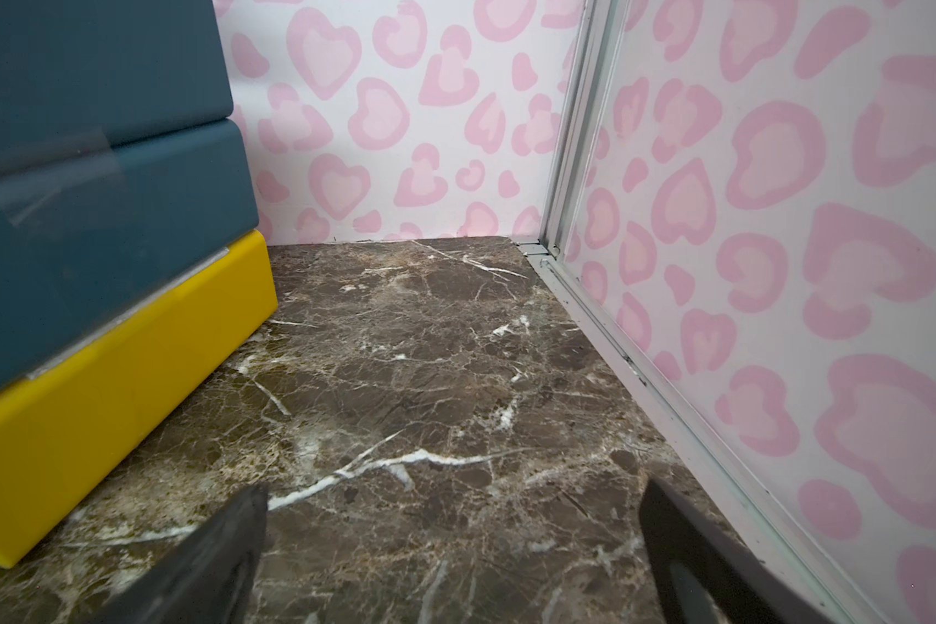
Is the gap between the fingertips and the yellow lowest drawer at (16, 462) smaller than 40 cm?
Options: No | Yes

Yes

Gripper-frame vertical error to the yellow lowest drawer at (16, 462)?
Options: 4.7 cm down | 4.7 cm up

4.7 cm down

